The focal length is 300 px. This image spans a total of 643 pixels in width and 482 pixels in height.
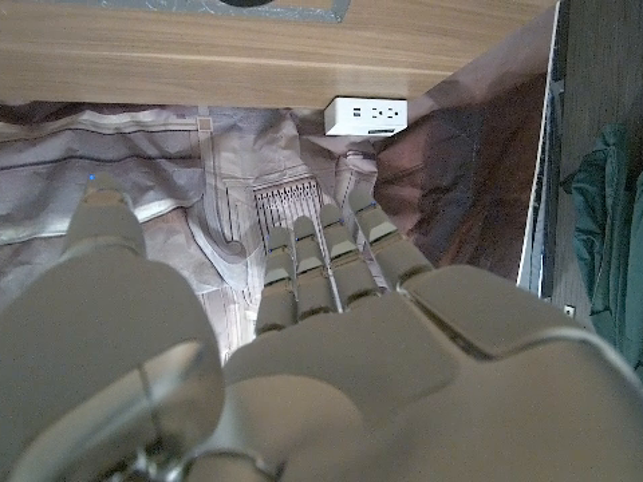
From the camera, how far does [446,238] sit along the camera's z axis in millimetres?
683

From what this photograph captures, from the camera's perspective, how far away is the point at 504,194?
0.630 meters

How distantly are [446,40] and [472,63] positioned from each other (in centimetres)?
30.7

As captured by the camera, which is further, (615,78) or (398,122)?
(615,78)

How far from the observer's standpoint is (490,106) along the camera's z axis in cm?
64.9

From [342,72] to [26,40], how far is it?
387 mm

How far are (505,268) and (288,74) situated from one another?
51.2 centimetres

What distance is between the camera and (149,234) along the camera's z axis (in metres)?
0.529

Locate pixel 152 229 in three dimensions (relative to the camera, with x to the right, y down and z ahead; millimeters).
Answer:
(-316, -19, 530)

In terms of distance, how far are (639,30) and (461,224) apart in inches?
48.90

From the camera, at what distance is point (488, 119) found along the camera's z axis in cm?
65.3

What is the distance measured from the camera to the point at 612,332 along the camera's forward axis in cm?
114.5

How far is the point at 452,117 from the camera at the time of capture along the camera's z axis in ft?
2.119

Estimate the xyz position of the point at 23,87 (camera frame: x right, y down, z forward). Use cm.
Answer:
(-45.6, -21.5, 42.1)

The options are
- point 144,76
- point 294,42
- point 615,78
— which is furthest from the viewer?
point 615,78

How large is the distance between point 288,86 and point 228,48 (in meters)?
0.133

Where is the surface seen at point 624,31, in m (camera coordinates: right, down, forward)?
(1.147, -0.734, 1.278)

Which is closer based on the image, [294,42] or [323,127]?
[294,42]

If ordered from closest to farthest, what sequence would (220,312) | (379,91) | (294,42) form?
(294,42) < (379,91) < (220,312)

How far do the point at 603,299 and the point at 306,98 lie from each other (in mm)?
1286

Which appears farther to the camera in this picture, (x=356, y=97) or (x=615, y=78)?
(x=615, y=78)

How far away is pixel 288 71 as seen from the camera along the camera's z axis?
432 millimetres

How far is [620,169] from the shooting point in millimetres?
1184
